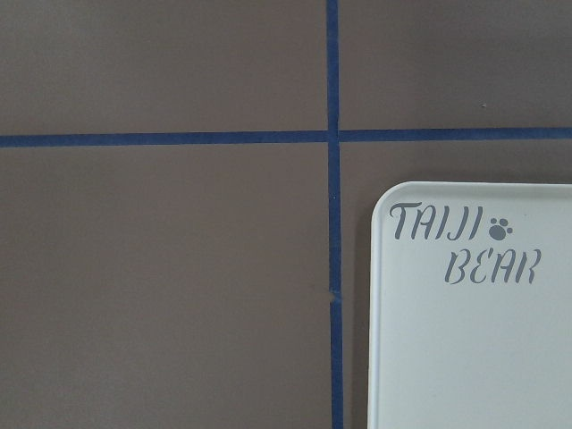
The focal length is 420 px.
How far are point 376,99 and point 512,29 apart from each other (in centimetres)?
12.9

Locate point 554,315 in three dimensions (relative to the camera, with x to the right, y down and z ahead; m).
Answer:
(0.229, 0.085, 0.353)

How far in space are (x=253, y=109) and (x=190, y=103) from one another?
53 mm

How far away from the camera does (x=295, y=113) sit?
1.154 feet

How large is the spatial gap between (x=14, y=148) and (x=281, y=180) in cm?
23.0

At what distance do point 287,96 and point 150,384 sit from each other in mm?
273

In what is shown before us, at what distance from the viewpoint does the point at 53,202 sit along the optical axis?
35.5 centimetres

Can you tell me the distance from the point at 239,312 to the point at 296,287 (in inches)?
2.08

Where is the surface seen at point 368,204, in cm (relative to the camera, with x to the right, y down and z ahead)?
(7.0, -1.1, 35.4)

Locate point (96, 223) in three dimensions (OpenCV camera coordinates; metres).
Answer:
(-0.163, 0.006, 0.355)

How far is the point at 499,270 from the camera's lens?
0.353 metres

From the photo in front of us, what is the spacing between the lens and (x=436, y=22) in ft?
1.146

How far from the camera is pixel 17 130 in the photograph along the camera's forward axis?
35.4 cm

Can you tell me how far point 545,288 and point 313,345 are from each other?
20.4cm

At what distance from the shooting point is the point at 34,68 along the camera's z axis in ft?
1.157

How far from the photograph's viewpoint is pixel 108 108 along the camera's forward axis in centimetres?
35.3

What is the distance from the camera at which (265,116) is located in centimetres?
35.2

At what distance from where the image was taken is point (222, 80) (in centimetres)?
35.1
